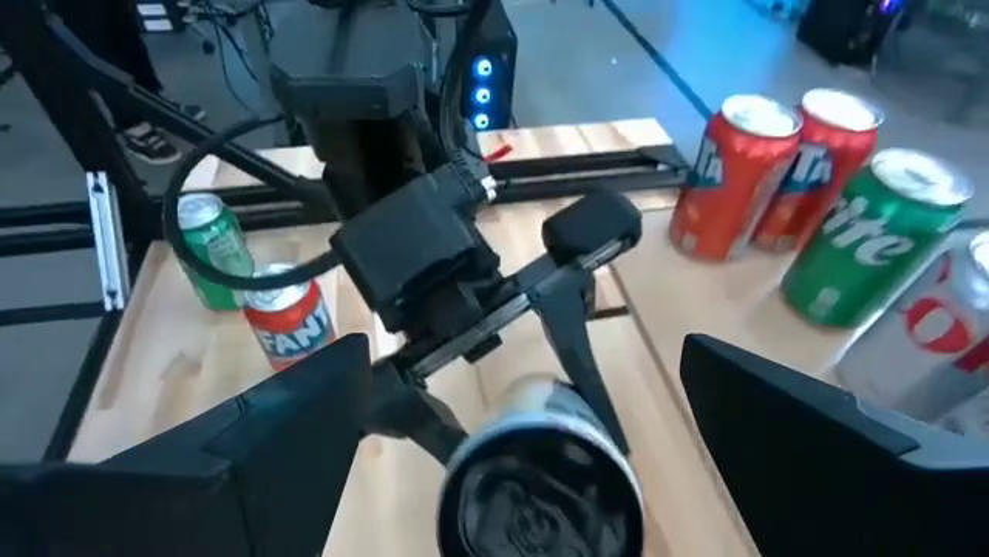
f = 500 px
The physical width of the tall can at pixel x=750, y=141 comes out to 5.7 cm.
Of the two, the white can at pixel x=912, y=365 and the tall can at pixel x=750, y=141, the farther is the tall can.
In real life, the tall can at pixel x=750, y=141 is about 12.8 cm long.
